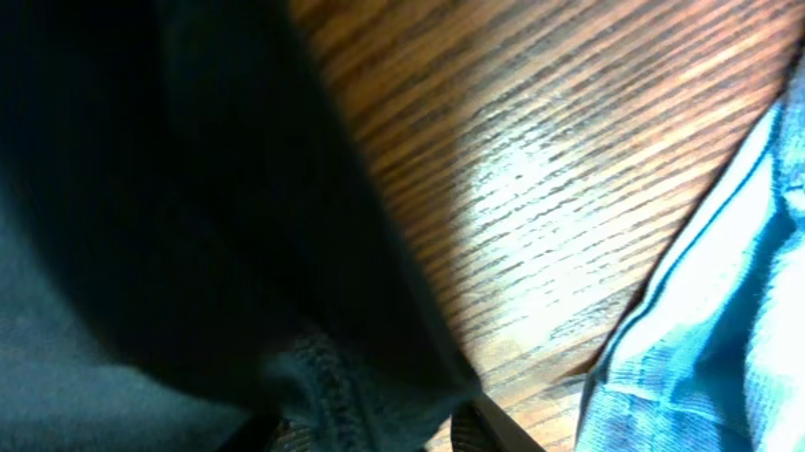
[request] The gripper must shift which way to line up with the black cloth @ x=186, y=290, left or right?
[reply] left
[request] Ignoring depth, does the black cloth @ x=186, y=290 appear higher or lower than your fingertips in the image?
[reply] higher
